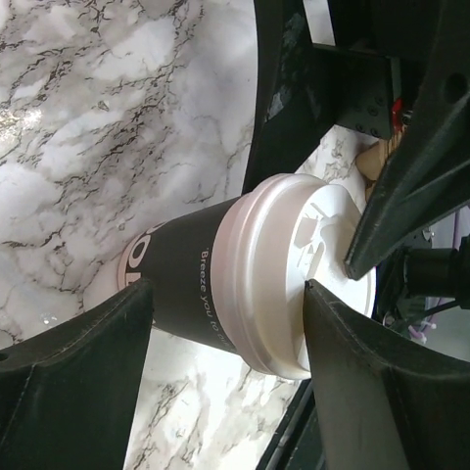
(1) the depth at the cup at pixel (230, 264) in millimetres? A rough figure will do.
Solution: 139 millimetres or so.
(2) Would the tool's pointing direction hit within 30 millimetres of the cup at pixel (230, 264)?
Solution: Yes.
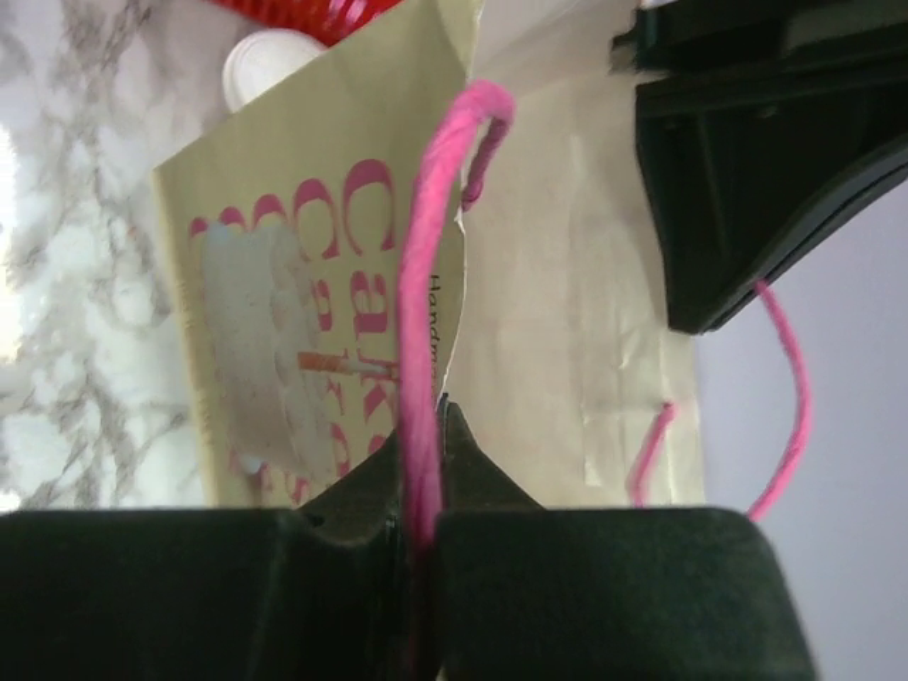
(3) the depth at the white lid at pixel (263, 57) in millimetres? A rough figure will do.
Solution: 385 millimetres or so.
